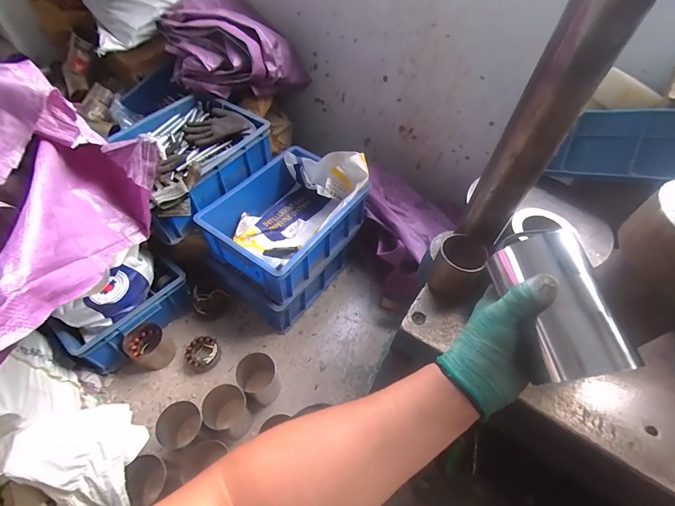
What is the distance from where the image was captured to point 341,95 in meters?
1.21

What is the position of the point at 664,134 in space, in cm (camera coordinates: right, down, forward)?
(55.3, -20.0, 56.7)

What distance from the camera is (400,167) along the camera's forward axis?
1252mm

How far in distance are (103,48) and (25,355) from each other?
0.92 m

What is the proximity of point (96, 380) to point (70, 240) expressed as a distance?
600 mm

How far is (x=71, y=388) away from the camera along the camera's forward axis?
2.565 ft

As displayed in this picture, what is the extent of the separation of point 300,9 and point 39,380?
4.000 ft

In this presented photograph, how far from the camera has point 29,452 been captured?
1.879 ft

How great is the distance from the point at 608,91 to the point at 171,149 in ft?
3.43

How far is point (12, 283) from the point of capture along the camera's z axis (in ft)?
1.09

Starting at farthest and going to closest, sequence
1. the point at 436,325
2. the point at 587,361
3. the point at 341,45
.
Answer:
the point at 341,45, the point at 436,325, the point at 587,361

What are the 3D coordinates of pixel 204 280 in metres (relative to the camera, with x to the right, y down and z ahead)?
(-0.374, 0.077, 0.943)

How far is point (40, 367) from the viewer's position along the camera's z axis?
27.61 inches

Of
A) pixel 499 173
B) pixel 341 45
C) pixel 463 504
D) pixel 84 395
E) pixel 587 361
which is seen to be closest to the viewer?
pixel 587 361

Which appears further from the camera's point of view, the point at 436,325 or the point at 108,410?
the point at 108,410

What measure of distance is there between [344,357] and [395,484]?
2.059ft

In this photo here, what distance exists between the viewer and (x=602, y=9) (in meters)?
0.30

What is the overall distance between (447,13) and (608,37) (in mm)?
703

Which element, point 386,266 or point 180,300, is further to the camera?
point 386,266

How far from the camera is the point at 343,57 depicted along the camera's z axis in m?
1.11

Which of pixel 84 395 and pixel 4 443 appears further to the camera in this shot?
pixel 84 395

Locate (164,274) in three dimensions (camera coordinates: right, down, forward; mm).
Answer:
(-459, 56, 888)

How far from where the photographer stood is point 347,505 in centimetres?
29.9
